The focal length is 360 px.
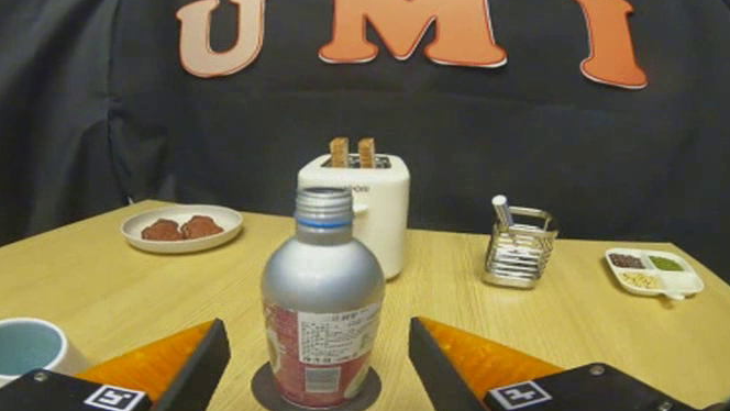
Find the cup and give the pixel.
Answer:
[19,347]

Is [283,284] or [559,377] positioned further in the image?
[283,284]

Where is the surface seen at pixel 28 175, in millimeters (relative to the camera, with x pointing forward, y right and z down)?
(586, -809, -86)

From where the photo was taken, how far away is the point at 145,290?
0.371 m

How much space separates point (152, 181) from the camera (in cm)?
84.0

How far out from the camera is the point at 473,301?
40.8 cm

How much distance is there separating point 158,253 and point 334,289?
0.431 meters

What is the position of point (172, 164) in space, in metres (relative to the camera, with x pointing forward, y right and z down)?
(0.863, -0.514, -0.129)

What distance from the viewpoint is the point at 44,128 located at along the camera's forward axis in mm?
607

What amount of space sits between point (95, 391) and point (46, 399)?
1.6 centimetres

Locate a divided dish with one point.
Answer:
(652, 274)

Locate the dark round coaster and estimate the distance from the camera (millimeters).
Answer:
(267, 398), 235 millimeters

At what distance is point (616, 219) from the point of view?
641 millimetres

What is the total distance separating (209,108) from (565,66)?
80.4cm

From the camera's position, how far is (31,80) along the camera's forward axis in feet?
1.747

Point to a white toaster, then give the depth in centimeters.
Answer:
[368,204], 40.8 centimeters

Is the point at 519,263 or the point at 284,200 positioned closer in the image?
the point at 519,263

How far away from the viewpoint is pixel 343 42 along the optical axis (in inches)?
26.14

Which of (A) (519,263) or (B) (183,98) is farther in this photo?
(B) (183,98)

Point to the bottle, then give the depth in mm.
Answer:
[323,303], 180 mm

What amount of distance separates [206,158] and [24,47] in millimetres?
617

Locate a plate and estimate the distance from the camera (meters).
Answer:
(180, 228), 0.546 meters

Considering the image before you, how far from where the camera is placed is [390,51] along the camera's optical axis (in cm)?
65.1
